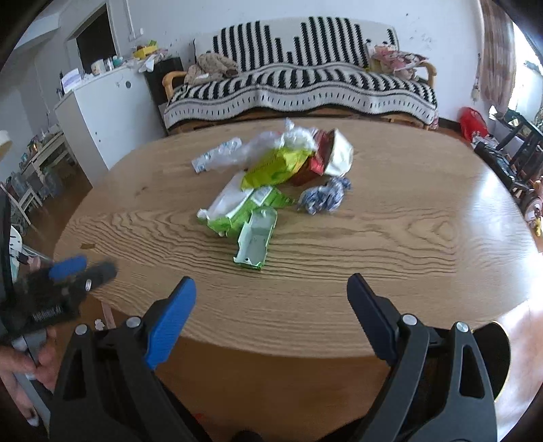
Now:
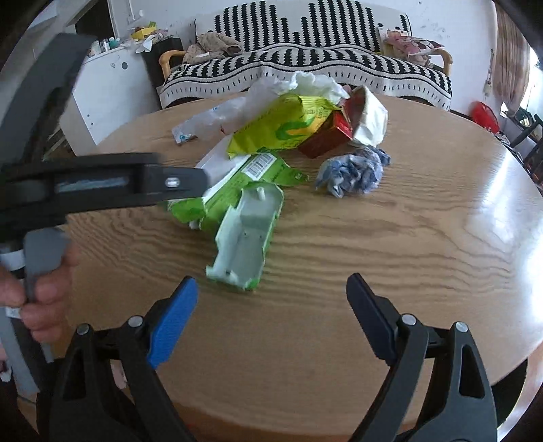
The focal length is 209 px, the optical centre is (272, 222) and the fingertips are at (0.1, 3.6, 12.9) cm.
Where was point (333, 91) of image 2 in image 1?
[307, 147]
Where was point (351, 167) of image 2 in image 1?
[319, 195]
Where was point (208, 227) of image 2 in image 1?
[231, 235]
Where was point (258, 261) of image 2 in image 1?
[263, 253]
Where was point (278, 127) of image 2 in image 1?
[272, 173]
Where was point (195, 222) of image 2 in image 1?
[223, 232]
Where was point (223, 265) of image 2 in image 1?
[243, 256]
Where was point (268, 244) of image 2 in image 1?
[268, 244]
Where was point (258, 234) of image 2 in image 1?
[262, 238]
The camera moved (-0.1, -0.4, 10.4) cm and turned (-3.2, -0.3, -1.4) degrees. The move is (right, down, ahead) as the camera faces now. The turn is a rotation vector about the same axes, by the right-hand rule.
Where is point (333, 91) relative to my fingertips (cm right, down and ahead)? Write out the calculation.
Match in image 1: (307, 147)
Lens distortion: too large to triangulate
Depth ~ 14.2 cm
Right of the camera ~ 5.0 cm
Down from the camera ~ -10.8 cm
Offset = (right, down, depth) - fingertips = (5.0, -10.8, 14.2) - (0.1, 3.6, 12.9) = (4.9, -14.4, 1.3) cm
Is that point where the fingertips would close? no
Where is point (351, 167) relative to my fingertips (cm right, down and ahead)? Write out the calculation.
Match in image 1: (319, 195)
Lens distortion: too large to triangulate
Depth ~ 15.7 cm
Right of the camera ~ 6.4 cm
Down from the camera ~ -4.5 cm
Offset = (right, down, depth) - fingertips = (6.4, -4.5, 15.7) - (0.1, 3.6, 12.9) = (6.3, -8.1, 2.8) cm
Is that point where the fingertips would close? no
